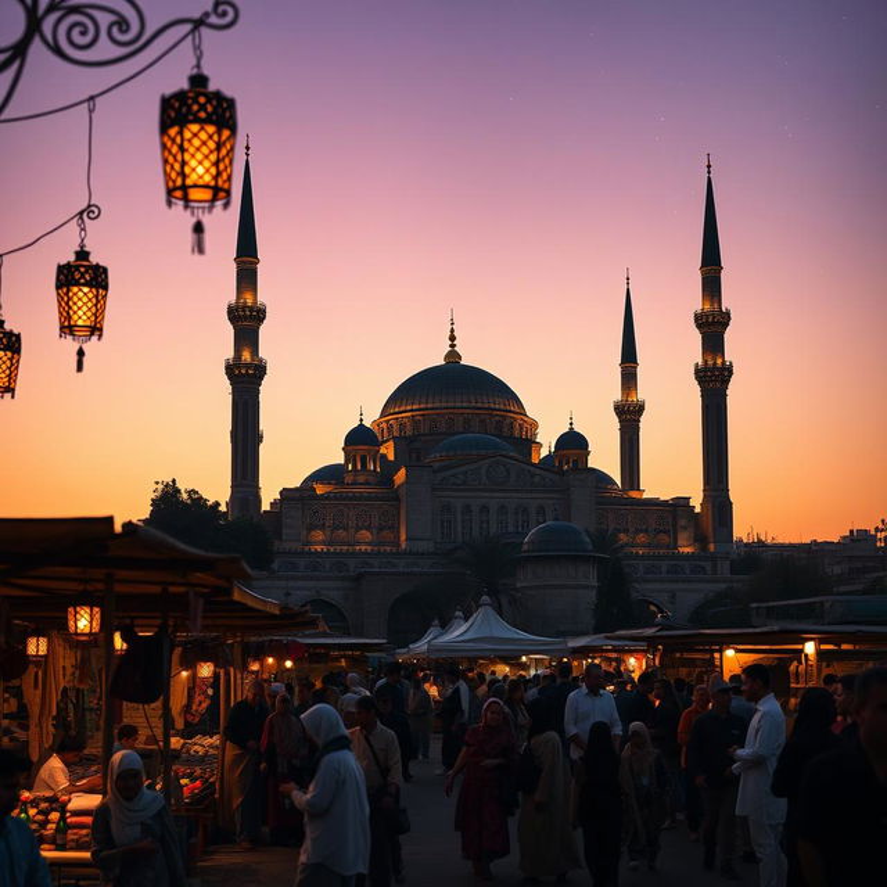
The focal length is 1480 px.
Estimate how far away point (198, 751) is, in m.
13.656
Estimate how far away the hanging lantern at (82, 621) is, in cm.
922.7
